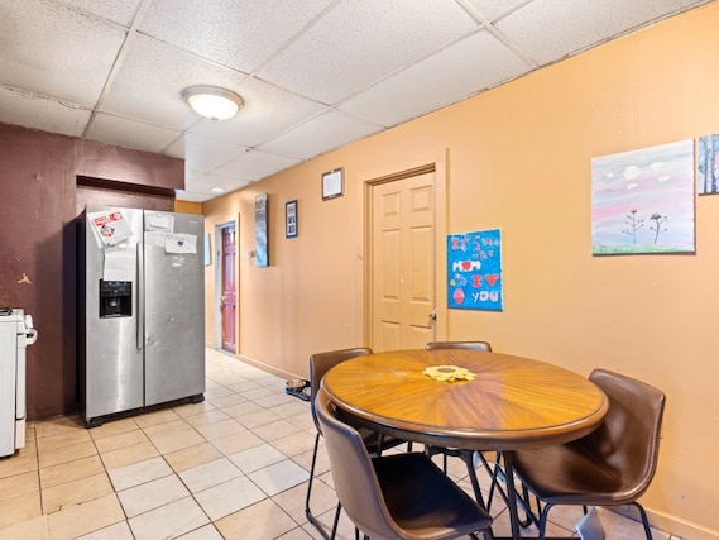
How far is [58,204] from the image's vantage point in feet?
11.6

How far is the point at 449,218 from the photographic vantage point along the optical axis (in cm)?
290

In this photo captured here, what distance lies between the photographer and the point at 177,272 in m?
3.70

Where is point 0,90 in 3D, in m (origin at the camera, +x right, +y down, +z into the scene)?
(-2.52, -1.26, 2.71)

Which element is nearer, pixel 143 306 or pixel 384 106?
pixel 384 106

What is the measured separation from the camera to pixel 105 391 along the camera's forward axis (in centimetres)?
332

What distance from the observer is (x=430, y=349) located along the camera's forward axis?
238 cm

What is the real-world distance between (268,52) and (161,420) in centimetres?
316

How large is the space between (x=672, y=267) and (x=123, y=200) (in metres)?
4.62

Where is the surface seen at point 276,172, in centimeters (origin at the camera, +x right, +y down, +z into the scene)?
(-104, -122, 476)

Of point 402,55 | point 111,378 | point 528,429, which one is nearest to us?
point 528,429

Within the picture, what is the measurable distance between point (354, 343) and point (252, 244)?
2.42m

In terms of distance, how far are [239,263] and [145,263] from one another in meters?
2.13

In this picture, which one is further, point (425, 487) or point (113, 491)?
point (113, 491)

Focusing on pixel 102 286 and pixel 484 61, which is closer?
pixel 484 61

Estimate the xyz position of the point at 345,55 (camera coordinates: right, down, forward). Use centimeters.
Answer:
(-8, -128, 224)

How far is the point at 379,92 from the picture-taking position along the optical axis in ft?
8.88

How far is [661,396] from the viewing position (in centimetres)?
141

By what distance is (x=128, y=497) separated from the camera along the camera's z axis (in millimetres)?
2248

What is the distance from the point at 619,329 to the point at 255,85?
2748 mm

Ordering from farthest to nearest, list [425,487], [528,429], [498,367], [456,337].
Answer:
[456,337] → [498,367] → [425,487] → [528,429]

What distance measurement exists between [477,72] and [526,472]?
2.28 metres

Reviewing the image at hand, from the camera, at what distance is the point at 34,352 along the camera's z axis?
11.3ft
